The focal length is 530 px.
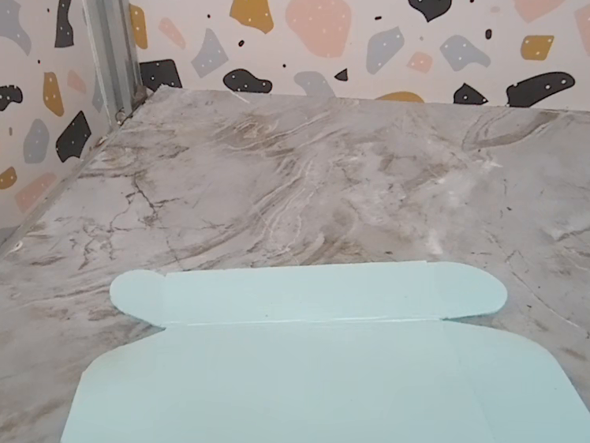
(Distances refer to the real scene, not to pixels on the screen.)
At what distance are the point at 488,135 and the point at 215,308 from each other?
0.260 meters

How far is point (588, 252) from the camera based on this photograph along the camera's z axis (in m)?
0.331

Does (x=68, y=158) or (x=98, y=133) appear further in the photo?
(x=98, y=133)

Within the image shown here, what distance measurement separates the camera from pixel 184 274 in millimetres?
305

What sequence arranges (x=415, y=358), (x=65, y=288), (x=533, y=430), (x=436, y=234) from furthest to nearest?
1. (x=436, y=234)
2. (x=65, y=288)
3. (x=415, y=358)
4. (x=533, y=430)

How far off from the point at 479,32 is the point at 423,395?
1.066 ft

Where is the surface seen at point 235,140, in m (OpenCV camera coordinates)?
(-0.052, -0.061, 0.436)

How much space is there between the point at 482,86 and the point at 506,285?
239 mm

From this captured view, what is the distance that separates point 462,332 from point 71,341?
0.199 m

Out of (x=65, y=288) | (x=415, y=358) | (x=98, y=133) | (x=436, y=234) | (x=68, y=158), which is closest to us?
(x=415, y=358)

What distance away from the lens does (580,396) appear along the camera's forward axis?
25.7cm

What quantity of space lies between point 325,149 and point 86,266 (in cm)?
20.1

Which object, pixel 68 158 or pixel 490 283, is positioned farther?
pixel 68 158

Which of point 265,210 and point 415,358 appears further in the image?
point 265,210

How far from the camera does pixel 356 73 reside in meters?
0.509

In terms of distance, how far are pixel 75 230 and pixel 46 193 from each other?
0.142 meters

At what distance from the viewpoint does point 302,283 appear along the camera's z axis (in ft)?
0.997

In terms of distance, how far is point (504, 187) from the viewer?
1.248 ft

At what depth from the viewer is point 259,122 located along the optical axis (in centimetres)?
45.9

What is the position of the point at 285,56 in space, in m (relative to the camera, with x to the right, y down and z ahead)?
(-0.014, -0.144, 0.513)

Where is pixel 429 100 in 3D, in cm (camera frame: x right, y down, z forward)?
(11.4, -10.0, 51.1)

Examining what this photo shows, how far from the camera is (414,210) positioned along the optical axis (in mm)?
361

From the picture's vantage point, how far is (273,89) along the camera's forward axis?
0.532m
